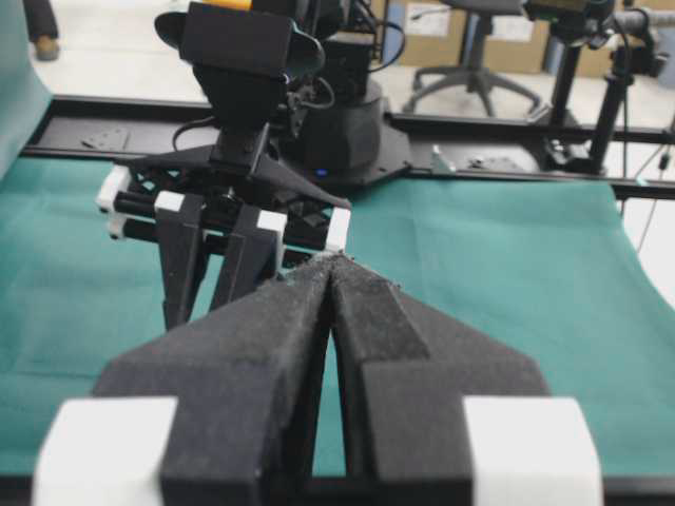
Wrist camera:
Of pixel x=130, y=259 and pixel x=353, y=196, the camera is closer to pixel x=130, y=259.
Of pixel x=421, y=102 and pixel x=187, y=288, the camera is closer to pixel x=187, y=288.
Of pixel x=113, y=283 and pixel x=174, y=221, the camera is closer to pixel x=174, y=221.
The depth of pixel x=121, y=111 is 79 centimetres.
